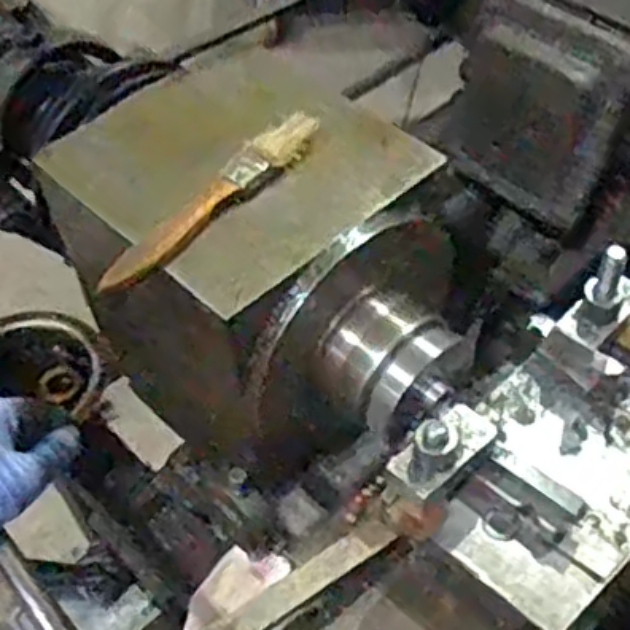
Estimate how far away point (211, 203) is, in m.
0.445
